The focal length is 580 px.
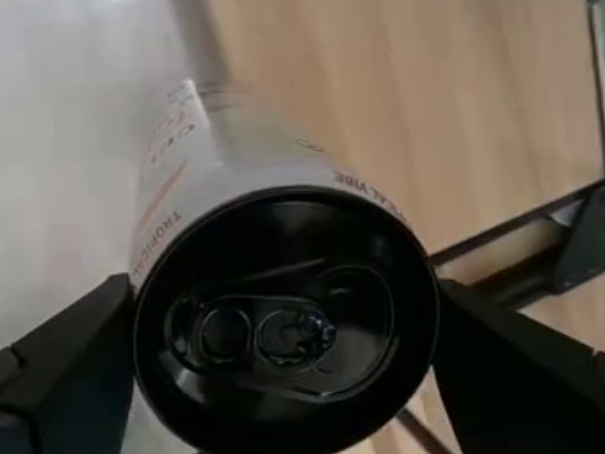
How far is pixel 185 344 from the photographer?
95 mm

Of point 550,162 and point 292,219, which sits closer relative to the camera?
point 292,219

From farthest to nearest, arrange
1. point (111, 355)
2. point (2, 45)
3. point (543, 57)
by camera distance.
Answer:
point (543, 57)
point (2, 45)
point (111, 355)

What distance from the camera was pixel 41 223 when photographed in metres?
0.25

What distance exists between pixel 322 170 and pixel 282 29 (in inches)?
7.24

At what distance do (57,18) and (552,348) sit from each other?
0.23 m

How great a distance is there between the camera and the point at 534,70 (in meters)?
0.32

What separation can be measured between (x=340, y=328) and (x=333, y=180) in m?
0.03

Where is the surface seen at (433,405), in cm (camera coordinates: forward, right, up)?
(37.9, 8.0, -11.1)

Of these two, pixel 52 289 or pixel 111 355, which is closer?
pixel 111 355

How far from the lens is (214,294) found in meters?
0.09

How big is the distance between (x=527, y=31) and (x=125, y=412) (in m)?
0.29

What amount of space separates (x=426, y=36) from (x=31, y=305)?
23.2 cm

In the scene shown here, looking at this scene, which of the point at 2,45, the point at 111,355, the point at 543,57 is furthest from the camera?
the point at 543,57

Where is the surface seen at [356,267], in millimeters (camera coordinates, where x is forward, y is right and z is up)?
(98, 9, -7)

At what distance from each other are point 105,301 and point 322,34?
0.21m

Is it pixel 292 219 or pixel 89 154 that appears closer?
pixel 292 219

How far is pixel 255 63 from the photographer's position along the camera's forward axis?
26.5 centimetres

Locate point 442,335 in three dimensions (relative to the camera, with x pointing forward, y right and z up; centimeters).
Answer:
(10.2, 2.3, -1.8)

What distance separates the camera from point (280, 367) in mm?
98

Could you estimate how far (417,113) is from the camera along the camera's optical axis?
299 mm

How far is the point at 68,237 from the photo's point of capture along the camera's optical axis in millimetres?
261

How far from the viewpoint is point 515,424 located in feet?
0.27
